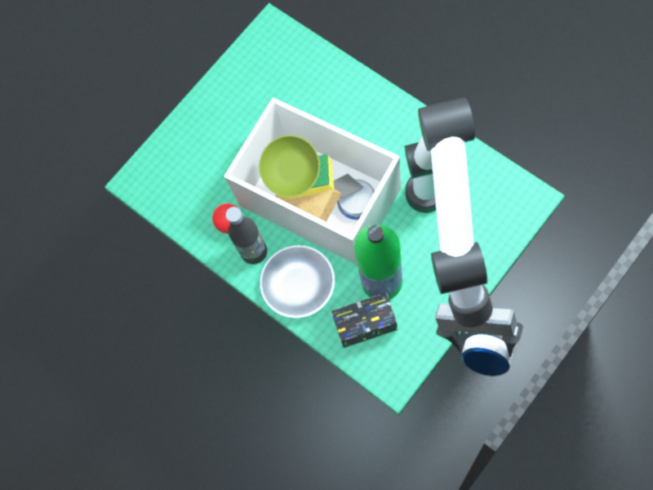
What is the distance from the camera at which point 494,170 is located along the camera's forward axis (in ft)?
6.61

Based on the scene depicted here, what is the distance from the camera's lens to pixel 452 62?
9.510 feet

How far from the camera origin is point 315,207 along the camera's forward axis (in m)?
1.95

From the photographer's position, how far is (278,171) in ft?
6.36

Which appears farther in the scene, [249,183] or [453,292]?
[249,183]

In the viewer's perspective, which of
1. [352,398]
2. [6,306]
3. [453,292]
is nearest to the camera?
[453,292]

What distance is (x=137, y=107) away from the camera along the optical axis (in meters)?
2.96

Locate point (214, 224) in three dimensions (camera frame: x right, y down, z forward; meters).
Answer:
(-0.243, -0.043, 1.994)

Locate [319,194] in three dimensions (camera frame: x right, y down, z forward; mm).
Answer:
(-15, -106, 1943)

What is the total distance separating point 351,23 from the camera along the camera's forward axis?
2.98 metres

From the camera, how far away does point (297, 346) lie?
8.705 feet

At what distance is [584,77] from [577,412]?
1.03m

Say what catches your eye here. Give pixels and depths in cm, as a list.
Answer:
- bottle [379, 260]: 171.1 cm
- can [486, 355]: 157.6 cm

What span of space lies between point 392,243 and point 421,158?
0.17 metres

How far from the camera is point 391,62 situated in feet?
9.58

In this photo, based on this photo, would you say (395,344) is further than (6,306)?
No

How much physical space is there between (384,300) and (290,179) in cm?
32.3

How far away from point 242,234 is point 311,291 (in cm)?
21.6
